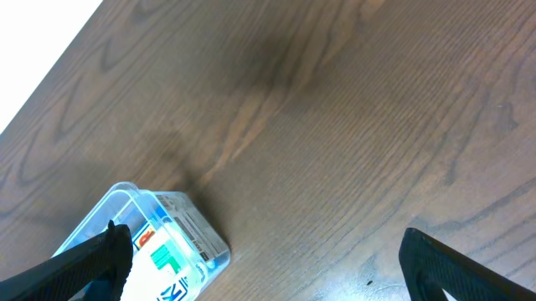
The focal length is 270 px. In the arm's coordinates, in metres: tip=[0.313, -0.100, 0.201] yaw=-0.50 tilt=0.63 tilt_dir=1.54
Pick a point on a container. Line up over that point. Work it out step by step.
Container: pixel (179, 245)
Where the gripper would land: (327, 205)
Error right in the image ≈ -0.139 m
Error up in the image ≈ -0.040 m
Image right, in the arm's axes = (cos(yaw), sin(yaw)) = (cos(-0.50), sin(-0.50)) = (0.878, -0.479)
Image up, in the arm's axes = (-sin(yaw), cos(yaw)) = (0.479, 0.878)
Move = error right * image right + error up * image up = -0.139 * (0.878, -0.479) + (-0.040) * (0.479, 0.878) = (-0.141, 0.031) m
New position = tip + move = (0.313, -0.100) + (-0.141, 0.031) = (0.172, -0.069) m
Length of the move = sqrt((-0.141)^2 + 0.031^2) = 0.144 m
Lined up before the move (within 0.02 m)? 0.144 >= 0.02, so no
